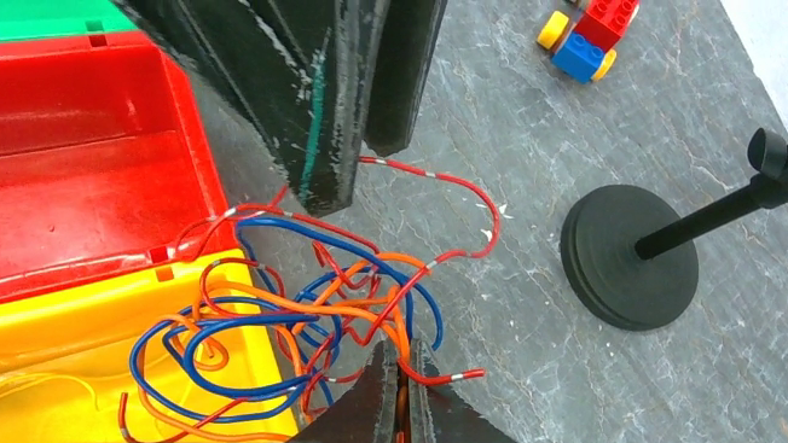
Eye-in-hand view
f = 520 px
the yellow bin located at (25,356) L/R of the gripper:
left
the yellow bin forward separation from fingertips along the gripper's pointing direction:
53mm
